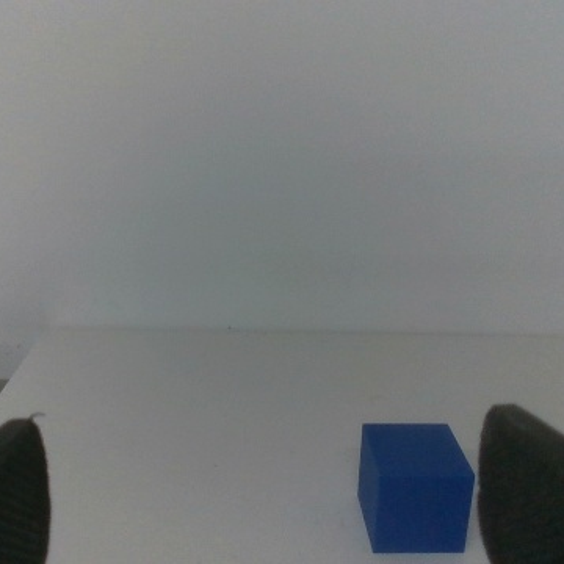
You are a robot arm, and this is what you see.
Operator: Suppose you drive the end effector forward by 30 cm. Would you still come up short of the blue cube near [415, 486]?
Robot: No
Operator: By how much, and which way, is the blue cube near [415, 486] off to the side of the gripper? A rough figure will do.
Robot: 9 cm to the right
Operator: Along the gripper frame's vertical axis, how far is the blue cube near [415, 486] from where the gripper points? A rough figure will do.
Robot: 16 cm down
